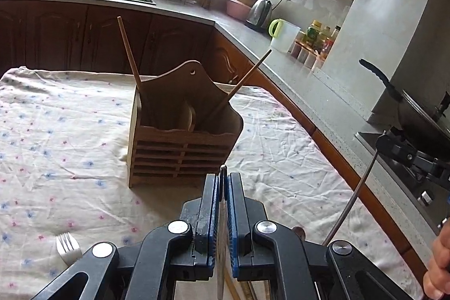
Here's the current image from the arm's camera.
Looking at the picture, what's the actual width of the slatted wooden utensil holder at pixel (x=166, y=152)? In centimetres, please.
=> The width of the slatted wooden utensil holder at pixel (x=166, y=152) is 15.2 centimetres.
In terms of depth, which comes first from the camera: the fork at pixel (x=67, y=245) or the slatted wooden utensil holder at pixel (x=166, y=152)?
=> From the camera's viewpoint, the closer of the fork at pixel (x=67, y=245) and the slatted wooden utensil holder at pixel (x=166, y=152) is the fork.
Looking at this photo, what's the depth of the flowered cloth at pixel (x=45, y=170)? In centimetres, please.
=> From the viewpoint of this photo, the flowered cloth at pixel (x=45, y=170) is 29.5 centimetres away.
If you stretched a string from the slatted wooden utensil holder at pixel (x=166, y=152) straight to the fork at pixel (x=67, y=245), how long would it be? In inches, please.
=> distance from the slatted wooden utensil holder at pixel (x=166, y=152) to the fork at pixel (x=67, y=245) is roughly 7.2 inches
